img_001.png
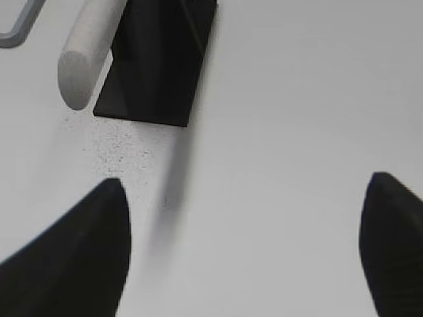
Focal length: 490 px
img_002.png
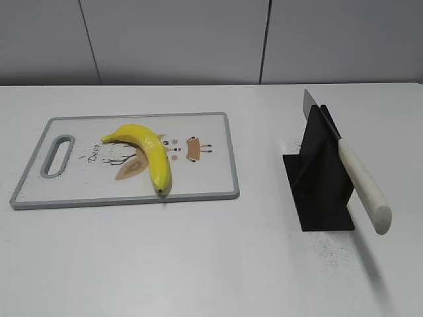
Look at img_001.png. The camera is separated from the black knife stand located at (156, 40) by 39 centimetres.
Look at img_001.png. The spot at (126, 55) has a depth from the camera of 35 centimetres.
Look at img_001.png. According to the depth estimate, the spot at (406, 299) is 9 centimetres from the camera.
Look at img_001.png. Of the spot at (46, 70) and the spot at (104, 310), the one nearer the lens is the spot at (104, 310).
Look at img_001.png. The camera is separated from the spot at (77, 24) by 27 centimetres.
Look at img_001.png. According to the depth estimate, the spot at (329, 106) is 42 centimetres from the camera.
